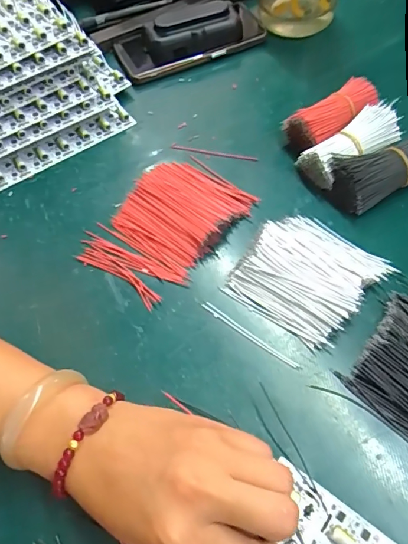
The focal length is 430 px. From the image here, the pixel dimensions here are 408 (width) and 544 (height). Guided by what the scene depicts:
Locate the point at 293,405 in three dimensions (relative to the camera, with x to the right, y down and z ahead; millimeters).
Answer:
(59, 88, 283)

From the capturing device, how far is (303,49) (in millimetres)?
486

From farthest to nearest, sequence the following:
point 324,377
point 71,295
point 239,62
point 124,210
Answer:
1. point 239,62
2. point 124,210
3. point 71,295
4. point 324,377

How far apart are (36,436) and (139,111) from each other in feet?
1.087

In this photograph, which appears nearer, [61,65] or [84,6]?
[61,65]

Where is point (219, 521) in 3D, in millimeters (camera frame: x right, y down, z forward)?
(7, 116, 200)

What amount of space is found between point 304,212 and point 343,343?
0.388 feet

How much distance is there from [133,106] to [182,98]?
5.1 cm

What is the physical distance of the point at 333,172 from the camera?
0.353 metres

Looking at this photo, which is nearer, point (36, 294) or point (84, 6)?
point (36, 294)

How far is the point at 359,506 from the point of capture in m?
0.252

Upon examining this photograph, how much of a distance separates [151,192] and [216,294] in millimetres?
105

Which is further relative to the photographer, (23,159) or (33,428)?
(23,159)

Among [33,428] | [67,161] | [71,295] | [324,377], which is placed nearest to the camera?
[33,428]

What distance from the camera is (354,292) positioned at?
0.298m

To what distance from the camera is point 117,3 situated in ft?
1.673

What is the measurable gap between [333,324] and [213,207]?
0.134 metres

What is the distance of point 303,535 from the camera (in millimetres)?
245

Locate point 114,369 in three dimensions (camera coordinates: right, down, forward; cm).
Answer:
(-6.3, 6.9, 30.3)

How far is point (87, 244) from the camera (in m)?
0.359

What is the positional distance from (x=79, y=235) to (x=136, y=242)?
50 millimetres

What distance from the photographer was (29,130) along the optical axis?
0.403 m

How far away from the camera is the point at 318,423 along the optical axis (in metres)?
0.276
